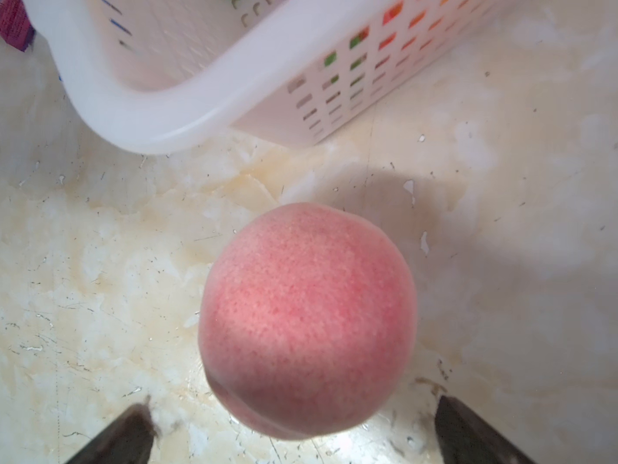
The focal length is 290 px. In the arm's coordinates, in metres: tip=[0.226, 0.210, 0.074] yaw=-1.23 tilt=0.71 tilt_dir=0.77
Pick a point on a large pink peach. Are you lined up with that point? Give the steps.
Large pink peach: at (307, 323)
Going straight down, the gripper lands at: (295, 419)
Offset right in the picture ≈ 0.009 m
Offset up in the picture ≈ 0.030 m
Picture right, in the arm's axes = (cos(yaw), sin(yaw)) = (cos(-1.23), sin(-1.23)) = (0.334, -0.942)
Picture up, in the arm's axes = (-sin(yaw), cos(yaw)) = (0.942, 0.334)
Move = offset right * picture right + offset up * picture up = 0.009 * (0.334, -0.942) + 0.030 * (0.942, 0.334) = (0.031, 0.002) m
New position = tip + move = (0.226, 0.210) + (0.031, 0.002) = (0.257, 0.212) m
Length of the move = sqrt(0.031^2 + 0.002^2) = 0.031 m
Lined up (within 0.02 m)? 0.031 >= 0.02, so no
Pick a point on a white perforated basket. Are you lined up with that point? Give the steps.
White perforated basket: at (269, 85)
Going straight down, the gripper lands at: (295, 419)
Offset right in the picture ≈ 0.009 m (measured parallel to the ground, though from here the point appears left of the landing spot)
Offset up in the picture ≈ 0.079 m
Picture right, in the arm's axes = (cos(yaw), sin(yaw)) = (cos(-1.23), sin(-1.23)) = (0.334, -0.942)
Picture up, in the arm's axes = (-sin(yaw), cos(yaw)) = (0.942, 0.334)
Move = offset right * picture right + offset up * picture up = 0.009 * (0.334, -0.942) + 0.079 * (0.942, 0.334) = (0.077, 0.018) m
New position = tip + move = (0.226, 0.210) + (0.077, 0.018) = (0.303, 0.228) m
Length of the move = sqrt(0.077^2 + 0.018^2) = 0.079 m
Lined up (within 0.02 m)? 0.079 >= 0.02, so no
